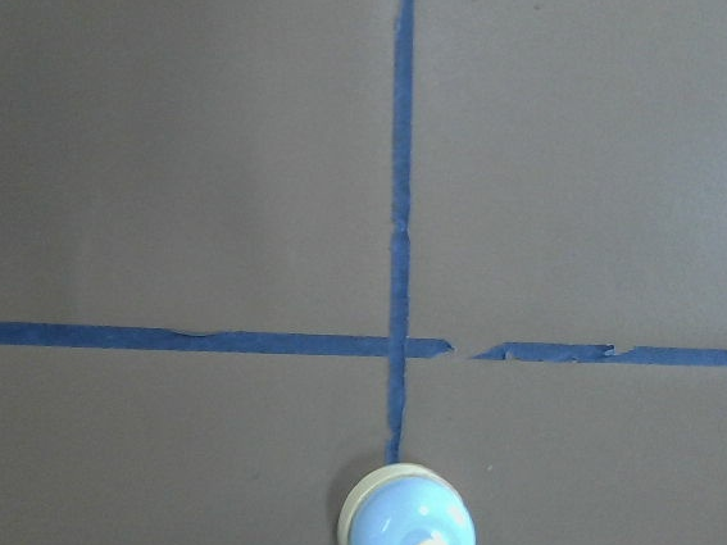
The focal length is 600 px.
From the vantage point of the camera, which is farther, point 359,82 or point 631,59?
point 631,59

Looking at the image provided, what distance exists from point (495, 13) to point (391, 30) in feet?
0.186

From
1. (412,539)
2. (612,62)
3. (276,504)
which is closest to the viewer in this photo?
(412,539)

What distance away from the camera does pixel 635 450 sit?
32.0cm

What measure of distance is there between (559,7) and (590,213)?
0.361ft

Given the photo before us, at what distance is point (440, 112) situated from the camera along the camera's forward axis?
0.301 m

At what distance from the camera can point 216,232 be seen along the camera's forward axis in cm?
27.7

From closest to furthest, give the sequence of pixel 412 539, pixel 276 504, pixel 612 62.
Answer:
pixel 412 539 < pixel 276 504 < pixel 612 62

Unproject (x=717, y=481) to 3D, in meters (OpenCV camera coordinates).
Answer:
(0.200, 0.118, 0.331)

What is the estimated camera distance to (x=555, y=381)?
0.311 meters

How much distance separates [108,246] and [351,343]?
4.69 inches

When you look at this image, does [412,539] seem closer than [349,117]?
Yes

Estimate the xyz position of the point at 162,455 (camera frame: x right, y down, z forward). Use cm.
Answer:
(-9.1, 8.3, 26.9)

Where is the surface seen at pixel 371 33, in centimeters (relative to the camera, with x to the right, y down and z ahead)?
(0.4, -11.6, 29.5)

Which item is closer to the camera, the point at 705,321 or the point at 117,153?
the point at 117,153

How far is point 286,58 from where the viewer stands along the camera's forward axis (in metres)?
0.286

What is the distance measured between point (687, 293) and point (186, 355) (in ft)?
0.883

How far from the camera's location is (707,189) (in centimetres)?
33.4

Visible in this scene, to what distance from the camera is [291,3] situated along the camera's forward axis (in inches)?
11.28

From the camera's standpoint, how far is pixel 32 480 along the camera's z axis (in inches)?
10.12

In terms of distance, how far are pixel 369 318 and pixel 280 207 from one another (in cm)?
6.9

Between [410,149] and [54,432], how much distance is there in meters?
0.209

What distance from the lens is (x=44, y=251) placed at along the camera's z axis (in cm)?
26.1
